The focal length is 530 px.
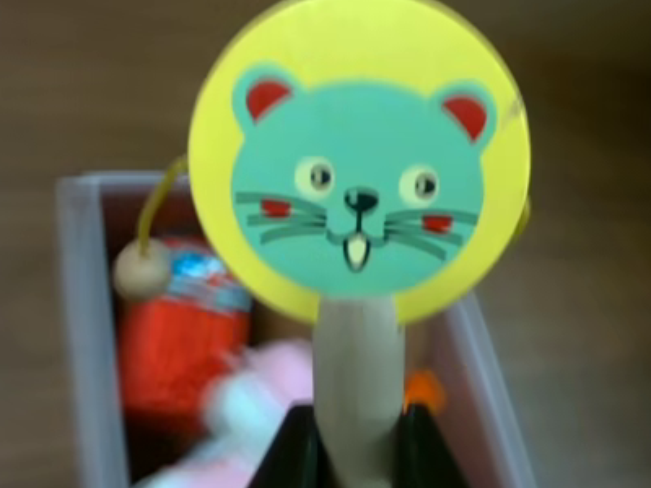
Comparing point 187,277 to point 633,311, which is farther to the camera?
point 633,311

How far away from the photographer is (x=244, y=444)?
0.216m

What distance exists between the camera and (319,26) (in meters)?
0.085

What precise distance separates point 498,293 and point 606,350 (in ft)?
0.427

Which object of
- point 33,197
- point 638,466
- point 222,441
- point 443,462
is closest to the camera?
point 443,462

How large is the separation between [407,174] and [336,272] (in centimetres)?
2.1

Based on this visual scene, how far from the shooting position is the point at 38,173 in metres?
0.315

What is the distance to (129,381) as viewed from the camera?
0.226 m

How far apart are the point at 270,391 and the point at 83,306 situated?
0.081 meters

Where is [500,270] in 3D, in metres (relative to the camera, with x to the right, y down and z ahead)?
(0.152, 0.023, 0.447)

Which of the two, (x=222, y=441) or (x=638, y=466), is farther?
(x=638, y=466)

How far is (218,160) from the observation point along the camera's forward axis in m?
0.092

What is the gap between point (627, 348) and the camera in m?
0.481

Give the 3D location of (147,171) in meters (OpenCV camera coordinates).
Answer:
(-0.112, -0.046, 0.344)

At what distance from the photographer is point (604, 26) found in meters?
0.638

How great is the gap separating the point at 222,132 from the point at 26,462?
0.784 feet

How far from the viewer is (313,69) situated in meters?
0.086

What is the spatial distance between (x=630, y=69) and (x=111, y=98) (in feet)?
2.355

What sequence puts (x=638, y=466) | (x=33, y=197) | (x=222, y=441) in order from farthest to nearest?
(x=638, y=466) > (x=33, y=197) > (x=222, y=441)

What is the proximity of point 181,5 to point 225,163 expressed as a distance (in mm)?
373

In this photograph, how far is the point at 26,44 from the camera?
344 mm

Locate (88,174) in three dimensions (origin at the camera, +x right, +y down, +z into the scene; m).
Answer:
(-0.141, -0.042, 0.327)

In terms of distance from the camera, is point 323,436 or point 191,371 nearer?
point 323,436
